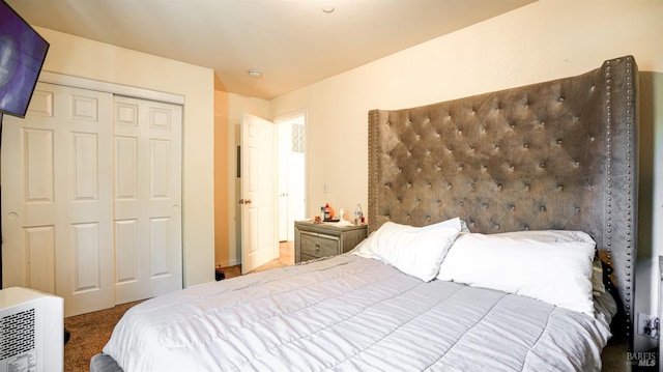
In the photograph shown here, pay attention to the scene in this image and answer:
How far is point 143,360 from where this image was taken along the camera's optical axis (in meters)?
1.02

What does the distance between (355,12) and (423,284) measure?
1924mm

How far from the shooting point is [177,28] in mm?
2457

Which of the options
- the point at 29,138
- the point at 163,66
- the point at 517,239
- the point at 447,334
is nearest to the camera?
the point at 447,334

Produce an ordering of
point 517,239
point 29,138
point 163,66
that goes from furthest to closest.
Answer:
point 163,66 > point 29,138 > point 517,239

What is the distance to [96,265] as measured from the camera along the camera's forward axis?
278 cm

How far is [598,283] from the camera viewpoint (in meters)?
1.49

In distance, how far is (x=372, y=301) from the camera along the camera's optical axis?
1402 mm

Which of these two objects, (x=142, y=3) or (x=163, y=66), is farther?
(x=163, y=66)

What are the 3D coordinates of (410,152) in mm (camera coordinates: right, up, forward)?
(679, 284, 2553)

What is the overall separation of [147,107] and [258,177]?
1.51 meters

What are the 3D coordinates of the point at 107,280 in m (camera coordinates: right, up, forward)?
(-2.14, -0.90, 2.84)

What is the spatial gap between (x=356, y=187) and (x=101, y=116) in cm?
256

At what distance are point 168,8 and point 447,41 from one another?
2.18m

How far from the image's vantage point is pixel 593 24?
6.01 feet

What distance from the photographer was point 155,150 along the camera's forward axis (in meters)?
3.13

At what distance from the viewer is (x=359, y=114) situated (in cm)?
319

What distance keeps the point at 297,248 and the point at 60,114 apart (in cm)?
245

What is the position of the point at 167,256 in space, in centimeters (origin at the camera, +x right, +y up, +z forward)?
(-177, -76, 322)

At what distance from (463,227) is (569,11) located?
154 cm

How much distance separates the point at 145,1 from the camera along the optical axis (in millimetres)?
2076

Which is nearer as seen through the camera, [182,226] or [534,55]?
[534,55]
